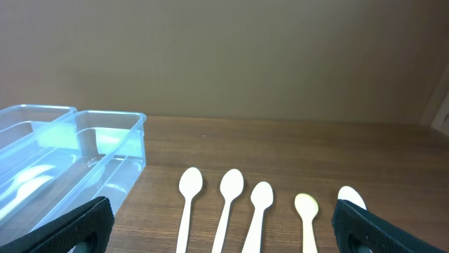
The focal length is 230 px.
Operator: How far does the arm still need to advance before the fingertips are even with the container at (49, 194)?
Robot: 8.0 inches
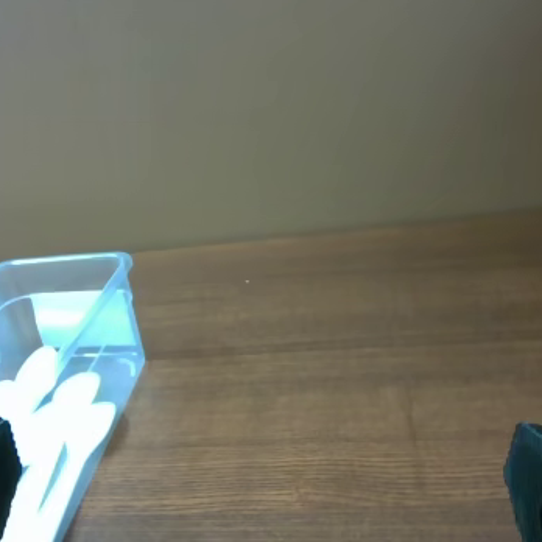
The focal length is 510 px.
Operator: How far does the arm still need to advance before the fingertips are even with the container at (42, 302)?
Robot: 12.2 inches
